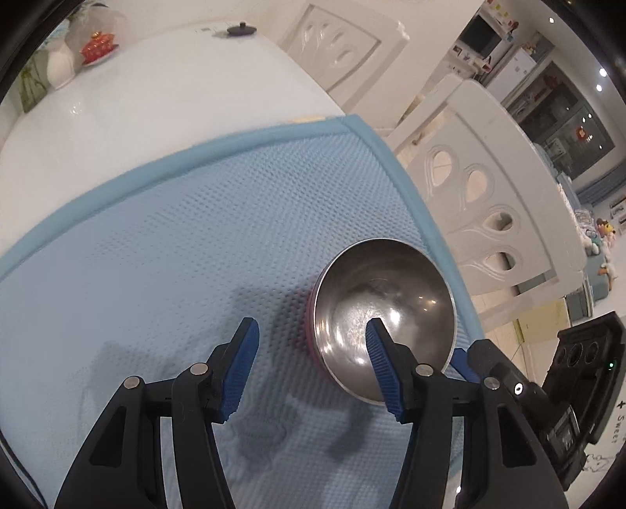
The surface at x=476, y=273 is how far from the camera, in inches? approx. 12.2 inches
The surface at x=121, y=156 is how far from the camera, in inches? approx. 8.0 inches
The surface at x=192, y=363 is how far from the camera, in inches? approx. 6.3 inches
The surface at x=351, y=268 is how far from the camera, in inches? approx. 6.7 inches
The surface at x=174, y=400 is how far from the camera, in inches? approx. 2.3 inches
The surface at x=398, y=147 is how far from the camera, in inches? approx. 13.0 inches
